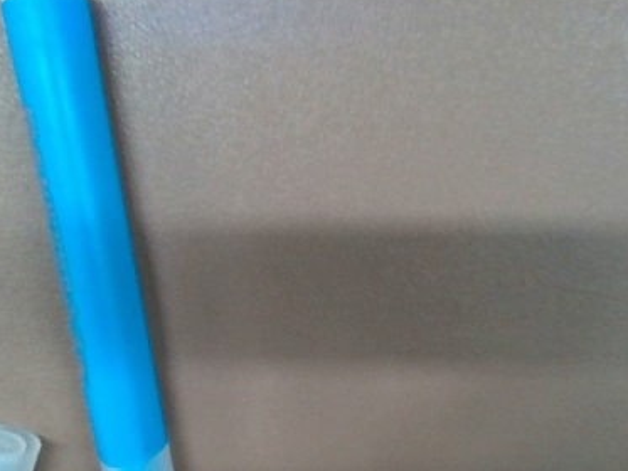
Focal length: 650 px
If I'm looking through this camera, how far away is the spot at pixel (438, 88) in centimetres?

About 13.3 centimeters

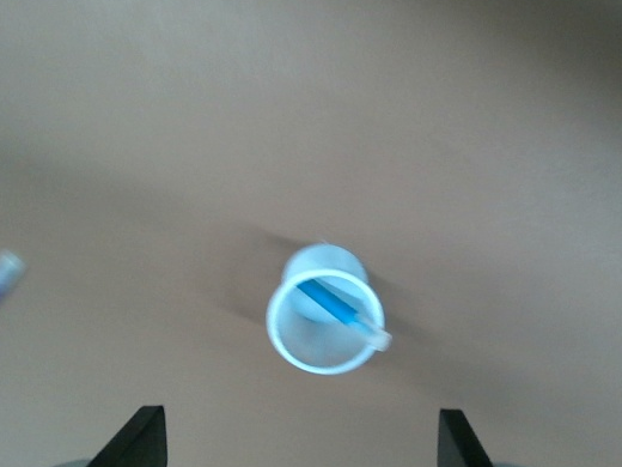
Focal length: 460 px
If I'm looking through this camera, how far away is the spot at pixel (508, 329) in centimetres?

About 45.9 centimeters

